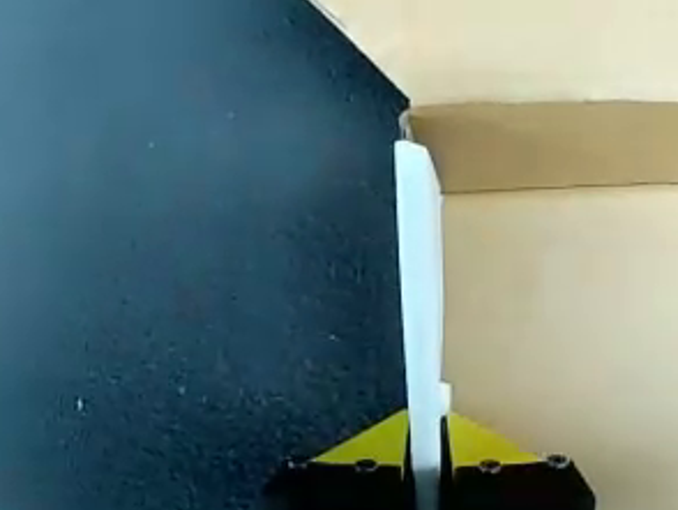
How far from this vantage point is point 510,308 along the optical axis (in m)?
0.11

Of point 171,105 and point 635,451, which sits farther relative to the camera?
point 171,105

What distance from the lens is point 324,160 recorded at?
0.12m

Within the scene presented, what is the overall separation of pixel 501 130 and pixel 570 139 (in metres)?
0.01

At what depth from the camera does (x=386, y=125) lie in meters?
0.12

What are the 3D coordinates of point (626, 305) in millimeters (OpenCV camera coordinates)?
(67, 13, 100)

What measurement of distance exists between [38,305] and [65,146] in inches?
2.17

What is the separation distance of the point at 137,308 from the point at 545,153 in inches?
4.58

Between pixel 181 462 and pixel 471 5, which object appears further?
pixel 181 462

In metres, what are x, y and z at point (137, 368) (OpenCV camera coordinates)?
(-0.060, 0.033, 0.133)

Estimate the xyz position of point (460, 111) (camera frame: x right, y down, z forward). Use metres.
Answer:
(0.021, -0.026, 0.083)

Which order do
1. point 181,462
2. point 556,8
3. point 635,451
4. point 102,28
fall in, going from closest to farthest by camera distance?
1. point 556,8
2. point 635,451
3. point 181,462
4. point 102,28

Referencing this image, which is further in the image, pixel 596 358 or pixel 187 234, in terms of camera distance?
pixel 187 234

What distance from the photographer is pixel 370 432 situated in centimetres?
9.5

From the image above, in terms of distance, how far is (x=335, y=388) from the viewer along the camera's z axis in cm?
11.7

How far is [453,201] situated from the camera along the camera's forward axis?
114mm

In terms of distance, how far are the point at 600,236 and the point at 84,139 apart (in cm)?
16.1

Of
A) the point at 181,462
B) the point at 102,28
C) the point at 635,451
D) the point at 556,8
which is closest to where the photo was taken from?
the point at 556,8

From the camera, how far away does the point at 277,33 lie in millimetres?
133

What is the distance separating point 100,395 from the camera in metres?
0.14

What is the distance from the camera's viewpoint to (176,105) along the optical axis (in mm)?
139

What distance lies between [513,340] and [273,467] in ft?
0.23

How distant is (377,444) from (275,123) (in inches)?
3.37
